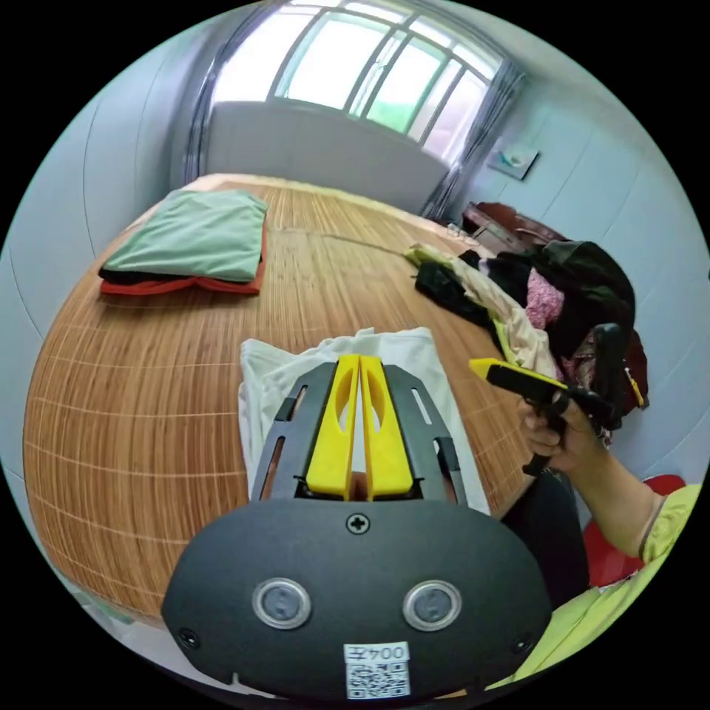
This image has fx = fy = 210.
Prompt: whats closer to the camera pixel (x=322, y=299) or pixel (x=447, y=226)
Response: pixel (x=322, y=299)

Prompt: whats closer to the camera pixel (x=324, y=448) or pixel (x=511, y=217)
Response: pixel (x=324, y=448)

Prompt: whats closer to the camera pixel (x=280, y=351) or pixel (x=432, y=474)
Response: pixel (x=432, y=474)

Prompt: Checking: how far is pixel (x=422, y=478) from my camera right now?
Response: 6.2 cm

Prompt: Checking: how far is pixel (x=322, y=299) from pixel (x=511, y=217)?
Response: 212.3 cm

